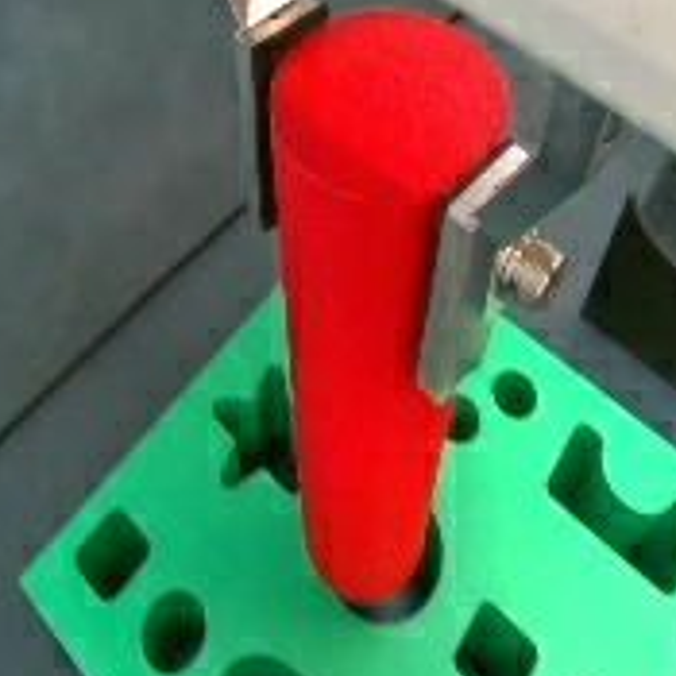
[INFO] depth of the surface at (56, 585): 0.247 meters.
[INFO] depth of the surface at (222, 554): 0.256 meters.
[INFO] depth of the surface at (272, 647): 0.238 meters.
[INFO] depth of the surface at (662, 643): 0.243 meters.
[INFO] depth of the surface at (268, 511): 0.266 meters.
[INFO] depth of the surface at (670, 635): 0.245 meters.
